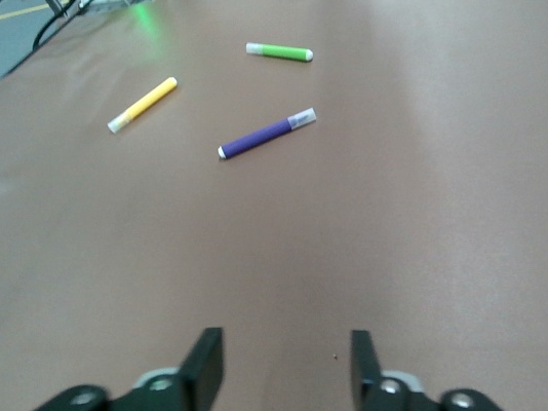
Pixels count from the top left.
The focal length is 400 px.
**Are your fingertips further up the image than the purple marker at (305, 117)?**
no

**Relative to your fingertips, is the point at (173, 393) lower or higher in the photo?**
lower

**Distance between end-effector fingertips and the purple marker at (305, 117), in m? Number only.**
0.385

